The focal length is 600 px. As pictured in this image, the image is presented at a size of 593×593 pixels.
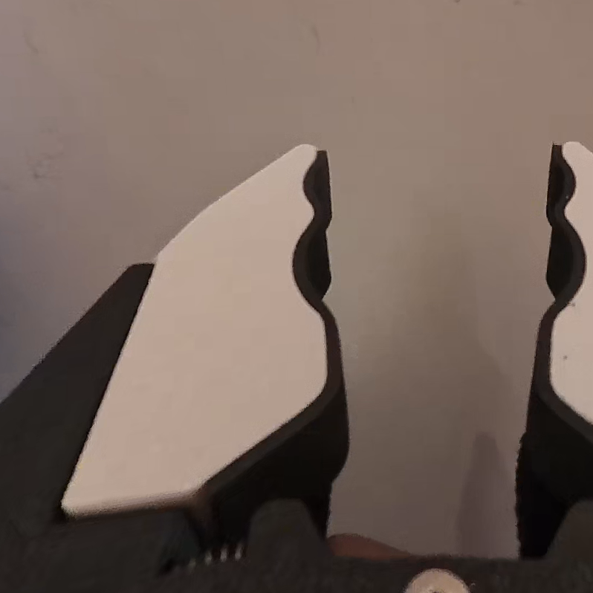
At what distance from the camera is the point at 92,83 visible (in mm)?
258

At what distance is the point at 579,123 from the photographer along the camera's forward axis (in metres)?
0.244

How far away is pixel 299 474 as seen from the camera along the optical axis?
7.7 cm

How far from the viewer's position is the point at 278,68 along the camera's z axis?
26.0cm

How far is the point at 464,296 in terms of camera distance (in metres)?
0.216

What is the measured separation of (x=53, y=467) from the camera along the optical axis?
7.6 centimetres

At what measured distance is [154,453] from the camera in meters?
0.075

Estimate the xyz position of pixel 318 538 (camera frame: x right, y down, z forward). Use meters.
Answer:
(0.003, 0.022, 0.063)

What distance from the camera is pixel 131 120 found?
0.822 feet

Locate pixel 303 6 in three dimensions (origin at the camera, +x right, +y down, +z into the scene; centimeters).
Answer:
(0.4, -13.9, 27.4)

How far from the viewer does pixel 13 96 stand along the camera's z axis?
25.6cm
